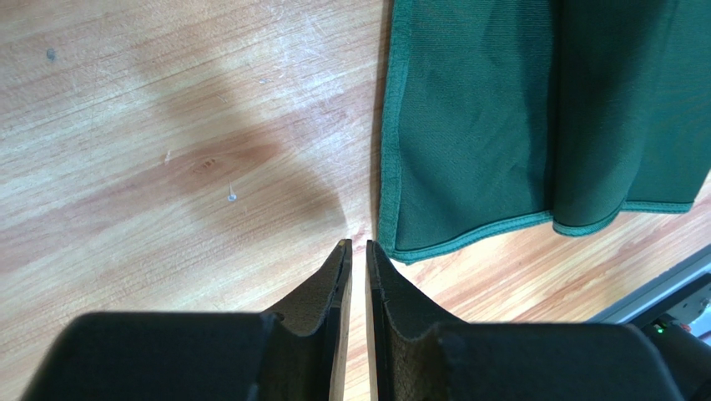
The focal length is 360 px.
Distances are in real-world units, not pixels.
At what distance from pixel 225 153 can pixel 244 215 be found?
2.7 centimetres

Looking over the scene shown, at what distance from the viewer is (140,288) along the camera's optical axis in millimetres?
138

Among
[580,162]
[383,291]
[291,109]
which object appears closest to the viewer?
[383,291]

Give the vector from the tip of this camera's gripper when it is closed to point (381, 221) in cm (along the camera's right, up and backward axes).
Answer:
(1.0, 1.0, -1.5)

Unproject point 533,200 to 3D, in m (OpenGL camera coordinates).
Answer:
(0.097, 0.002, -0.203)

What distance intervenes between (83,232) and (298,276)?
0.272 ft

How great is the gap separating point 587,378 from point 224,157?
4.85 inches

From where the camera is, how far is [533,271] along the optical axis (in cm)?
24.6

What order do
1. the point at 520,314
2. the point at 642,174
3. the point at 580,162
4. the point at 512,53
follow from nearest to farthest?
the point at 512,53, the point at 580,162, the point at 642,174, the point at 520,314

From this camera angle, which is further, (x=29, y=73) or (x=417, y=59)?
(x=417, y=59)

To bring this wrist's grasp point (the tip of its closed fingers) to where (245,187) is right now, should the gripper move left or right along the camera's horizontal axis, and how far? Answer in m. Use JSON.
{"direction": "left", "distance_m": 0.043}

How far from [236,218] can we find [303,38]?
0.07m

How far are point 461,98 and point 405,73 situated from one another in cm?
3.2

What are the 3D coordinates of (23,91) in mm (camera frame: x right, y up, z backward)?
(-93, 31, -98)

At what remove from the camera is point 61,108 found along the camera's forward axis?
4.05 inches

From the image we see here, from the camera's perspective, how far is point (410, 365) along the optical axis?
0.05 meters

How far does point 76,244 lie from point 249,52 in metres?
0.09

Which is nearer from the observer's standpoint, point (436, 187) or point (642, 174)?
point (436, 187)

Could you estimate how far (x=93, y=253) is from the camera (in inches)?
4.93

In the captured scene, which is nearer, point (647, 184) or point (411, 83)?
point (411, 83)

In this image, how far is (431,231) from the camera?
179 mm

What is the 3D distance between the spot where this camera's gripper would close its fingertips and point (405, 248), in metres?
0.03

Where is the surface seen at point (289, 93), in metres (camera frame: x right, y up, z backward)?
(-0.025, 0.039, -0.126)

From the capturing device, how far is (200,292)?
0.15 meters

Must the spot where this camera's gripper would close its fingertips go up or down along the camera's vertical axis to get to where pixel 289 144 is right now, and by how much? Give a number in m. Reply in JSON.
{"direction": "up", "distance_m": 0.040}

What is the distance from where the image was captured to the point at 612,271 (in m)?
0.30

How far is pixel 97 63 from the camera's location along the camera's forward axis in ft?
0.33
